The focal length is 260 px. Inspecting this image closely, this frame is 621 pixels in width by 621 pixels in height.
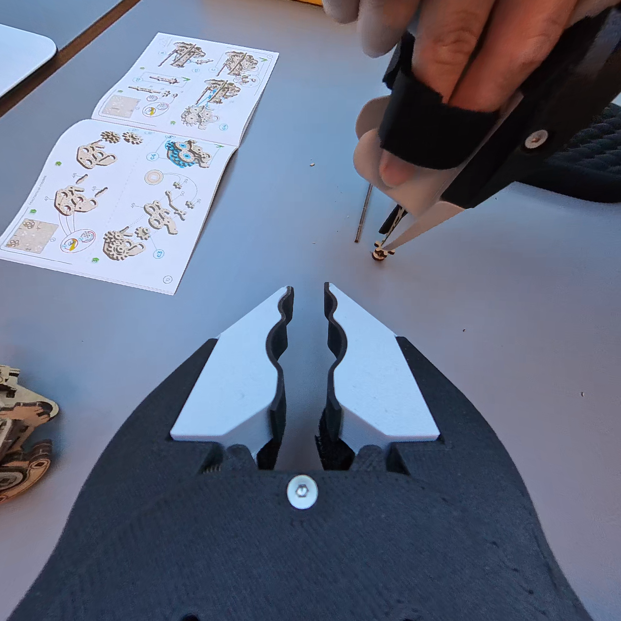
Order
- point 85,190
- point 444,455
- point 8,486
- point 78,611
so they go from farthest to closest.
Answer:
point 85,190
point 8,486
point 444,455
point 78,611

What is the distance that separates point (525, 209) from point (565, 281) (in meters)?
0.072

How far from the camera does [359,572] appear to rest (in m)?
0.041

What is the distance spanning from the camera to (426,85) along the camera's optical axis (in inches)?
3.53

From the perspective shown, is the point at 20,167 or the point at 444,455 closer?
the point at 444,455

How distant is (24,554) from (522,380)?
29.6 centimetres

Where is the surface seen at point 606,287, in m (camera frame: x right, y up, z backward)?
(0.229, 0.018, -0.202)

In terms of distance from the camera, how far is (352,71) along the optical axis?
29.0 centimetres

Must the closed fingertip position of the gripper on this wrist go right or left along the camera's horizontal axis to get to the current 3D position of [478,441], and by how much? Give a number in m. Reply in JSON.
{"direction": "right", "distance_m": 0.041}

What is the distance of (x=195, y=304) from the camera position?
0.183m

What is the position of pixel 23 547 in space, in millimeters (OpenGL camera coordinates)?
(-144, -119, -131)

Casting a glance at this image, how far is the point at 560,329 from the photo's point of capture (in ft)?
0.616

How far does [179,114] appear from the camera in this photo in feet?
0.809

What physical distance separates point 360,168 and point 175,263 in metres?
0.144

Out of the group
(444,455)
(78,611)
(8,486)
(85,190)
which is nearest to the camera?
(78,611)

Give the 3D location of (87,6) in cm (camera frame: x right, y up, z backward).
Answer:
(-26.8, 36.4, -31.2)

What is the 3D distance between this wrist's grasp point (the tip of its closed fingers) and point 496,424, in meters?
0.145

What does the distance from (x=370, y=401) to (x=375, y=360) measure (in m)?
0.017

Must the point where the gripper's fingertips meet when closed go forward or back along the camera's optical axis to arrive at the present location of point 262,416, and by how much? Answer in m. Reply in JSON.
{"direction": "back", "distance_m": 0.084}

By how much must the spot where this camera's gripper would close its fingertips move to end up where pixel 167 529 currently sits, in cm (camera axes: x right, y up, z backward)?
(-2.4, -5.3, 10.7)

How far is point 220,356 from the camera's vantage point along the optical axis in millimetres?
87

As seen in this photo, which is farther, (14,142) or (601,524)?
(14,142)

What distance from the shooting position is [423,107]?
92mm

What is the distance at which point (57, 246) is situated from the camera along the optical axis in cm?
19.3

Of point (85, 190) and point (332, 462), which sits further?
point (85, 190)

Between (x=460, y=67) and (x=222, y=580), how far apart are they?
0.476 feet

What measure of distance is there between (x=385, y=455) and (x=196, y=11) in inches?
19.74
